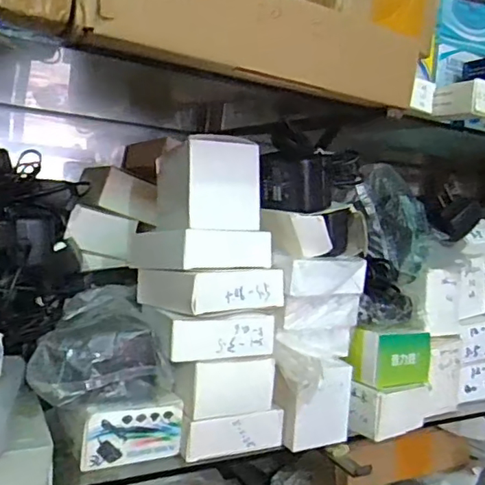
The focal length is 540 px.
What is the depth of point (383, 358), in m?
0.464
